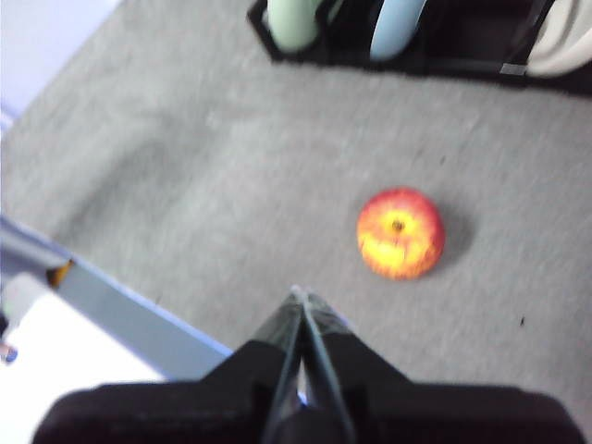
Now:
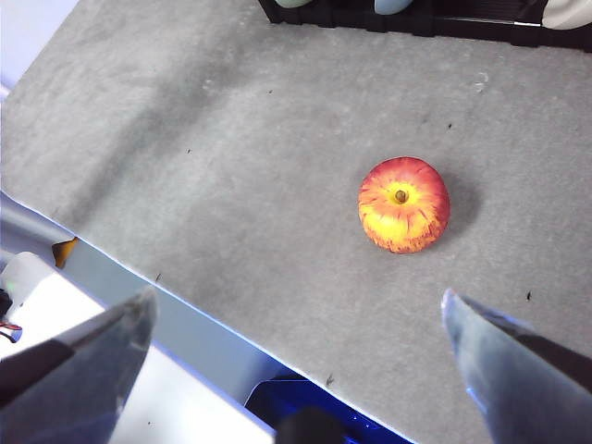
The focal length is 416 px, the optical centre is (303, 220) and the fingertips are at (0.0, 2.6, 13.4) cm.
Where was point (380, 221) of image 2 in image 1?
[378, 249]
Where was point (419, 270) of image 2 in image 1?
[416, 296]
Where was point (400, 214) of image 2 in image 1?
[397, 242]
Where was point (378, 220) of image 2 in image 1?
[376, 248]
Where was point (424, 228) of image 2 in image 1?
[420, 256]
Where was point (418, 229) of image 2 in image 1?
[414, 257]
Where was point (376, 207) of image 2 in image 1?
[374, 235]
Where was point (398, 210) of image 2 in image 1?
[395, 238]
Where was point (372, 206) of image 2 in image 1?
[370, 234]
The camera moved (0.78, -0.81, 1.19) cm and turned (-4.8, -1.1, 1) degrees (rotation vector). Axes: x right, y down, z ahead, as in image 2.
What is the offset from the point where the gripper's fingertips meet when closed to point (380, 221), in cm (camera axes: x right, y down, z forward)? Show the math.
Same point in image 1: (378, 249)
Lens distortion: small
Without the rotation = (378, 249) rotated by (4.8, 1.1, -1) degrees = (386, 213)
Shift in y = 213 - 221 = -8 px, too small to triangulate
Depth by eye: about 30.6 cm
Right of the camera = (x - centre x) * depth / focal length = (380 - 303) * 30.6 / 416 = 5.7 cm
Down from the camera = (y - centre y) * depth / focal length = (221 - 220) * 30.6 / 416 = 0.1 cm
From the fingertips = (right, down, depth) - fingertips = (5.7, 0.1, 30.6) - (0.0, 2.6, 13.4) = (5.7, -2.5, 17.2) cm
Between the fingers? no
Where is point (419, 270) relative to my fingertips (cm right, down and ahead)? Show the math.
Same point in image 1: (416, 296)
Lens distortion: small
Without the rotation = (416, 296) rotated by (4.8, 1.1, -1) degrees = (424, 259)
Shift in y = 259 - 270 = -11 px
Pixels from centre = 259 - 220 = 39 px
Depth = (focal length * move down - pixels from centre * move ahead) / shift = (416 * (-0.81) - 39 * 1.19) / (-11) = (-336.96 - 46.41) / (-11) = -383.37 / (-11) = 34.9 cm
Right of the camera = (x - centre x) * depth / focal length = (419 - 303) * 34.9 / 416 = 9.7 cm
Down from the camera = (y - centre y) * depth / focal length = (270 - 220) * 34.9 / 416 = 4.2 cm
From the fingertips = (right, down, depth) - fingertips = (9.7, 4.2, 34.9) - (0.0, 2.6, 13.4) = (9.7, 1.6, 21.5) cm
Between the fingers? no
